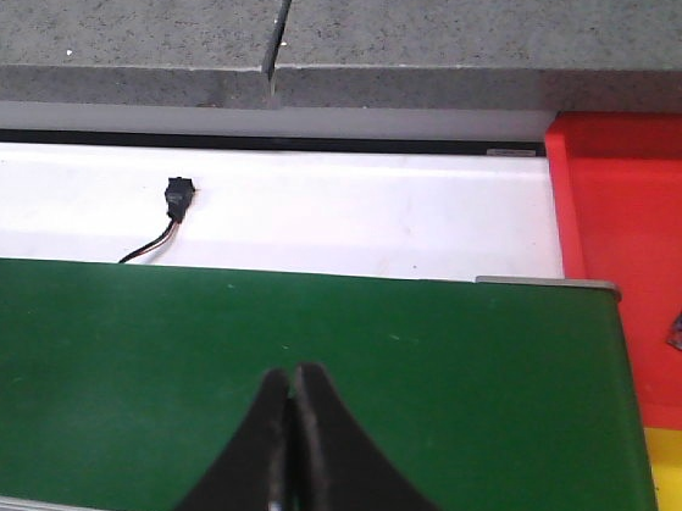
Measured along the approach axis, the fingertips are short of the yellow tray at (672, 509) by 0.168m.
The distance from the camera to the red tray at (621, 251) is 0.436m.
Relative to where the gripper currently aims, the yellow tray at (672, 509) lies 0.210m to the right and 0.181m down.
Taken left-right from the claw, the red tray at (621, 251) is located 0.235m to the right.
